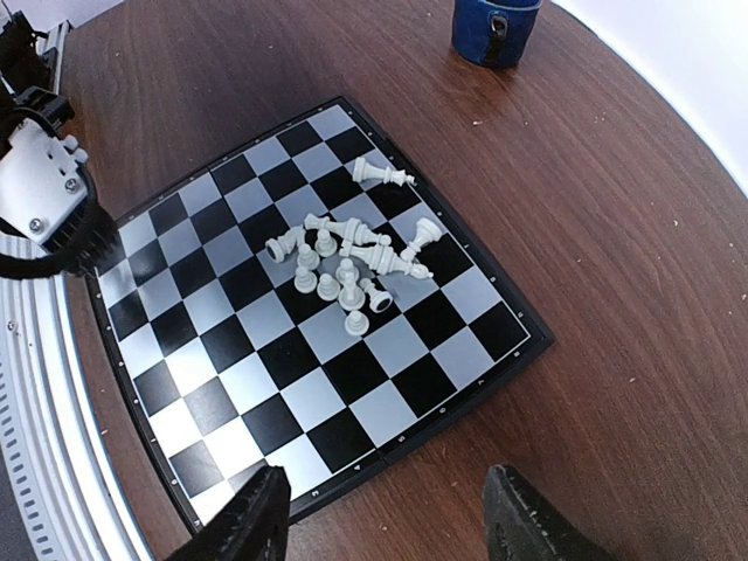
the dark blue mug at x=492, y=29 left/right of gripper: right
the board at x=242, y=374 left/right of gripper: left
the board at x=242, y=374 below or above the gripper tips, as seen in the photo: above
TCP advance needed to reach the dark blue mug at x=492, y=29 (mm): 308
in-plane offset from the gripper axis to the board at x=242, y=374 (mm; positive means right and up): [-93, -71]
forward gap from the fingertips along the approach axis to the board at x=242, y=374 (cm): 13.7
